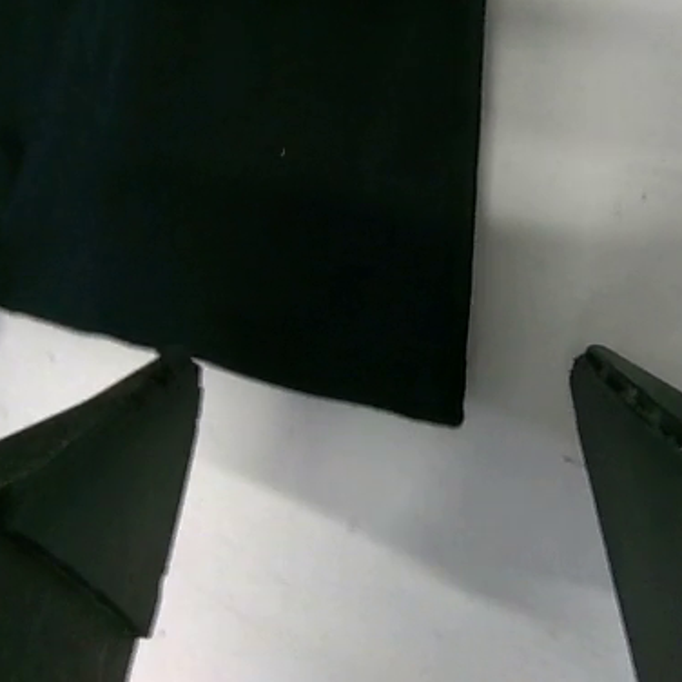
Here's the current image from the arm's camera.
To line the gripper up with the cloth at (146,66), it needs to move 5.9 cm to the left.
